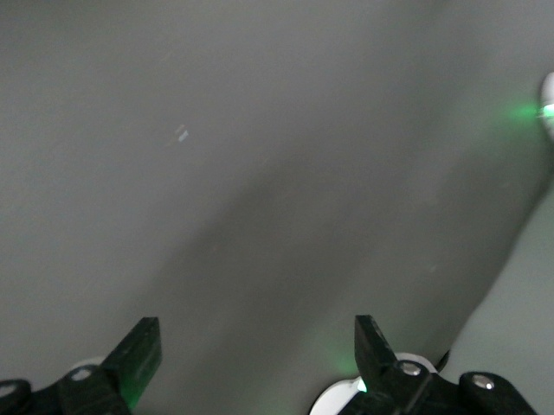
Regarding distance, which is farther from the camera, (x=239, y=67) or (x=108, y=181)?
(x=239, y=67)

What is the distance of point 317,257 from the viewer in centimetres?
58.2

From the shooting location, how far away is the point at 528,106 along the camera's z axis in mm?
860

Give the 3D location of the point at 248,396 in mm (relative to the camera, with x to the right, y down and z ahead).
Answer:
(-52, 302, 543)

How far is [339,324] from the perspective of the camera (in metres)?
0.621

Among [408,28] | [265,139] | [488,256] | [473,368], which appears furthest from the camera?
[488,256]

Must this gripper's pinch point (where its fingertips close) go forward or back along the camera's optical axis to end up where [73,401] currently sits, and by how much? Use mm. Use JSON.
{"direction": "back", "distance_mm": 73}

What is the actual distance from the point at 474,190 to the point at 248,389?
65.7 cm

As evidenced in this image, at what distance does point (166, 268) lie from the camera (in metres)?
0.461

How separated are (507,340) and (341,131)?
24.68 inches

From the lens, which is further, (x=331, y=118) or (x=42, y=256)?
(x=331, y=118)

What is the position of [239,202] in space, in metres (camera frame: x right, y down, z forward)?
(-0.061, -0.013, 0.503)

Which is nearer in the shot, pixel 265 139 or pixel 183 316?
pixel 183 316

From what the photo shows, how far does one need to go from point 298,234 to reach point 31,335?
380 mm

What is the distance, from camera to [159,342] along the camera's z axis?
153 millimetres

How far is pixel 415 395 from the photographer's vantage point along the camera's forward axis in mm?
93

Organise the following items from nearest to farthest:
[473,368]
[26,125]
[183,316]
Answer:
1. [26,125]
2. [183,316]
3. [473,368]

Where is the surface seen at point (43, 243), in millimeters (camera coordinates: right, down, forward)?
(-277, 38, 391)

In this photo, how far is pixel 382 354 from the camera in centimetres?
11.6

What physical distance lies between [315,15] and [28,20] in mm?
388

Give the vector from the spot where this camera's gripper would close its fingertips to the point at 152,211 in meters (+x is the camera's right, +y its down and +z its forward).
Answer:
(-0.159, -0.062, 0.282)

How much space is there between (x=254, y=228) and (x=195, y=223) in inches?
3.68

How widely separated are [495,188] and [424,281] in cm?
31.8

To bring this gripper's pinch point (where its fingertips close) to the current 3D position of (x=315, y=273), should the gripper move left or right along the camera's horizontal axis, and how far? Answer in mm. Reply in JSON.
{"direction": "right", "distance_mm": 72}

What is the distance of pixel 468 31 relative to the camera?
0.720 meters

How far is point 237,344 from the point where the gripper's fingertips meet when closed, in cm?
39.3

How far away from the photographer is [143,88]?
0.427 metres
